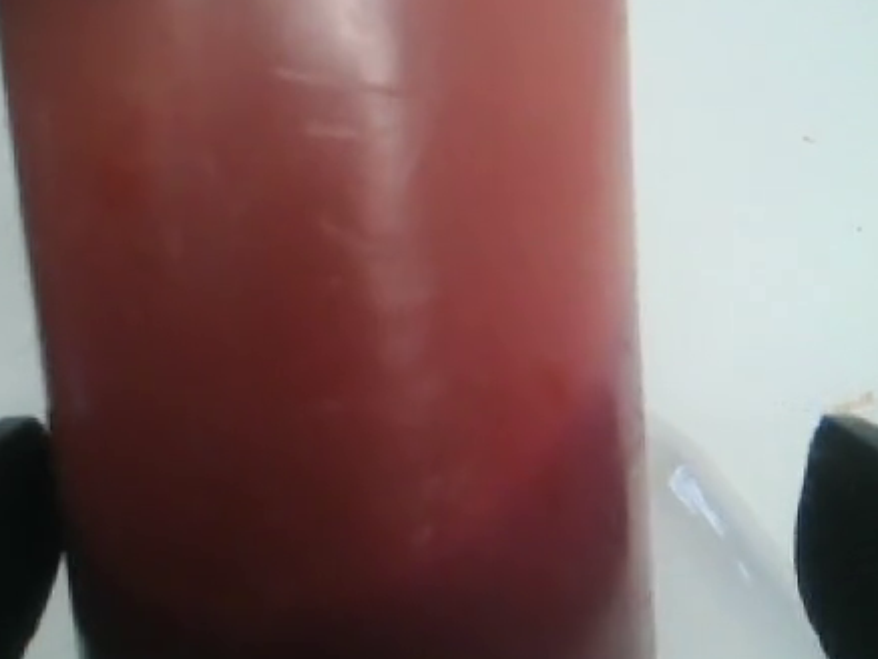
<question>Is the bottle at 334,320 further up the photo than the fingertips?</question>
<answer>Yes.</answer>
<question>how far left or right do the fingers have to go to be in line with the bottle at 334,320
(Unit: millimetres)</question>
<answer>8 mm to the left, roughly.</answer>
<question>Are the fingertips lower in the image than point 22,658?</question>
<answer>No.</answer>
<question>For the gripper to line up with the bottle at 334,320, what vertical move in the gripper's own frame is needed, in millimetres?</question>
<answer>38 mm up in the wrist view.</answer>
